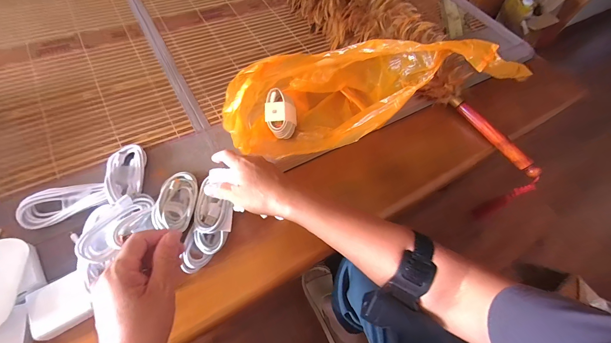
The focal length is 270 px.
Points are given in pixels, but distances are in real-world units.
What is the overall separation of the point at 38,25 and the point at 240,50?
1.483 feet

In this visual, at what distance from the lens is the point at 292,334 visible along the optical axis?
2.794ft

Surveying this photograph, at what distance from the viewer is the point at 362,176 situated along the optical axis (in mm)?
512

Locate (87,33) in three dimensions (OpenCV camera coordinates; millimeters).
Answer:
(-487, -309, 603)

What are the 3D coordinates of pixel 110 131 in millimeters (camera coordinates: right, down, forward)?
(-345, -72, 478)

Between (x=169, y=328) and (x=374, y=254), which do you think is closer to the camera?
(x=169, y=328)

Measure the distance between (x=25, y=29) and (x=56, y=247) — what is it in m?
0.554

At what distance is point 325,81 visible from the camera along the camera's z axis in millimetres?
493

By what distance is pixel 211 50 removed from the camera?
2.012 ft

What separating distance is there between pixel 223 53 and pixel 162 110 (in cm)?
20.1

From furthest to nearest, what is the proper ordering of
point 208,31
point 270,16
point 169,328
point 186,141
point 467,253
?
point 467,253 → point 270,16 → point 208,31 → point 186,141 → point 169,328

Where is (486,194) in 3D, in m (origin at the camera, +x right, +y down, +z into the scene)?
(0.730, 0.092, 1.085)

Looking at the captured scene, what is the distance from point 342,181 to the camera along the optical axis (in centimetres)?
52.3

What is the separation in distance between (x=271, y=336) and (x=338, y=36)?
2.866 feet

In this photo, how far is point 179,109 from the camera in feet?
1.676

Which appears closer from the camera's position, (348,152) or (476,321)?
(476,321)

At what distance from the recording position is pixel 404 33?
0.606 m

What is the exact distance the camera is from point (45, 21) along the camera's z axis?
613mm

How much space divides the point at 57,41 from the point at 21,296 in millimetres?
550

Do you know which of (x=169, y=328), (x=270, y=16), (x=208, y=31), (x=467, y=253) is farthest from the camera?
(x=467, y=253)

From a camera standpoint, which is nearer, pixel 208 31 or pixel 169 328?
pixel 169 328

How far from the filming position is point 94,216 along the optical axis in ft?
1.175

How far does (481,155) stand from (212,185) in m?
0.549
